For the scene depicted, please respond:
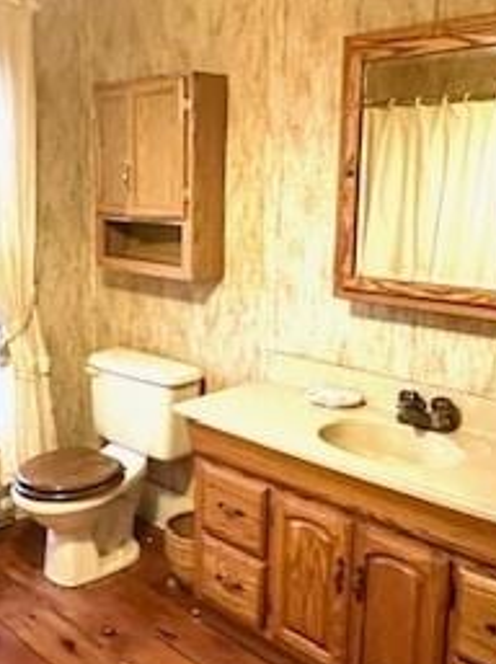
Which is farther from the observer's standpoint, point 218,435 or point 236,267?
point 236,267

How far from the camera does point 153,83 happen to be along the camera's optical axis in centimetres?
291

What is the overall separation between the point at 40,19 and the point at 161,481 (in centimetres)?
201

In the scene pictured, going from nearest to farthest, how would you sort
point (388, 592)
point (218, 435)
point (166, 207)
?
point (388, 592) < point (218, 435) < point (166, 207)

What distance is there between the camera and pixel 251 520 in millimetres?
2421

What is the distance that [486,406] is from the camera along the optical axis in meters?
2.29

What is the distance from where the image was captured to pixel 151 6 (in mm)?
3097

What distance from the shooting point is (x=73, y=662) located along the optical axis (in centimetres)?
243

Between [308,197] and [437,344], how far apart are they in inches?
26.9

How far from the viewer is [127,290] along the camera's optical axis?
3393 millimetres

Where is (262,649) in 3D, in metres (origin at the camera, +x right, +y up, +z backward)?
(0.04, -1.06, -2.51)

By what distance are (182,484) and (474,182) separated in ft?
5.69

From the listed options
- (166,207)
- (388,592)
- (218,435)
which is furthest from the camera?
(166,207)

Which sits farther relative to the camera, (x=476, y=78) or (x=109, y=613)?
(x=109, y=613)

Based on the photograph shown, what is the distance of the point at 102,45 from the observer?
130 inches

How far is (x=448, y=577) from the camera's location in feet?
6.40

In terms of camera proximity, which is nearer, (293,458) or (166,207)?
(293,458)

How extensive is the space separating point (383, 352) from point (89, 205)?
1.64 m

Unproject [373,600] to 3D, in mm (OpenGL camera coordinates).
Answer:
(344, -752, -2122)

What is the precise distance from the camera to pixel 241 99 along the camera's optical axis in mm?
2840

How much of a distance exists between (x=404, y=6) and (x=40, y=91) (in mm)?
1596

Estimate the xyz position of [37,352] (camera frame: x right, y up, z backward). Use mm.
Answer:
(-915, -94, -3247)

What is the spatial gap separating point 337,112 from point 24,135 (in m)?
1.31
